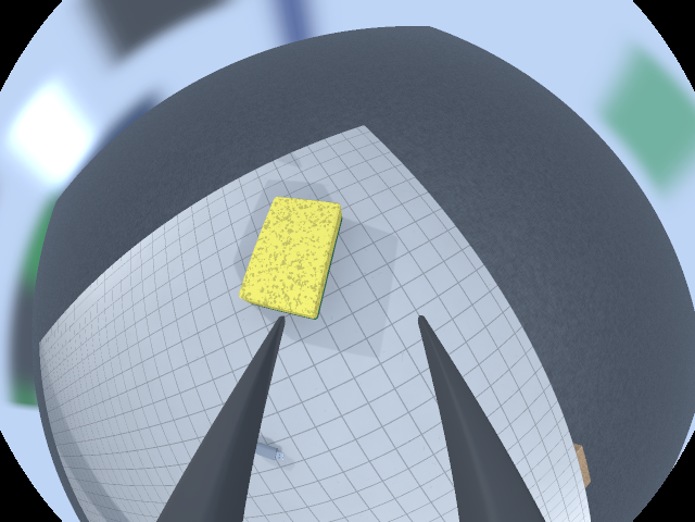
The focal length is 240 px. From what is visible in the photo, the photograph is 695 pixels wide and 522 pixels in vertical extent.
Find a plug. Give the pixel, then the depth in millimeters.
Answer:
[268, 451], 160 millimeters

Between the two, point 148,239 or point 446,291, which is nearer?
point 446,291

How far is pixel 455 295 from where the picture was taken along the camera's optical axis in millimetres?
216

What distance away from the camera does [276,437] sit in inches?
6.80

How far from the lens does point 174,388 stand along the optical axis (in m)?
0.189

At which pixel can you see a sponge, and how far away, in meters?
(293, 257), 0.211 meters

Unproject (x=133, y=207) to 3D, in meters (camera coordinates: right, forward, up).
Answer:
(-2.035, 1.598, 0.510)

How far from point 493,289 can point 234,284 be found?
0.270 meters

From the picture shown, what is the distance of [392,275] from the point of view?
0.746 feet

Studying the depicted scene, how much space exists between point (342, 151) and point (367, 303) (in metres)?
0.202

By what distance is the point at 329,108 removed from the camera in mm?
1832

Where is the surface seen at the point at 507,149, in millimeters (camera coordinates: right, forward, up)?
(1358, 1569, 944)

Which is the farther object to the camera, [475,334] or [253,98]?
[253,98]

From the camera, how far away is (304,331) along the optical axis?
212 mm

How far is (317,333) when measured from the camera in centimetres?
21.0

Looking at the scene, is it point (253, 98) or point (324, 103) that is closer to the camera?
point (324, 103)

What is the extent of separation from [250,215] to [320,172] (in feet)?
0.332

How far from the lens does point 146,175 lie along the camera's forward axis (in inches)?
69.05

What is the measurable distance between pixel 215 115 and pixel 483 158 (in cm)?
264.2
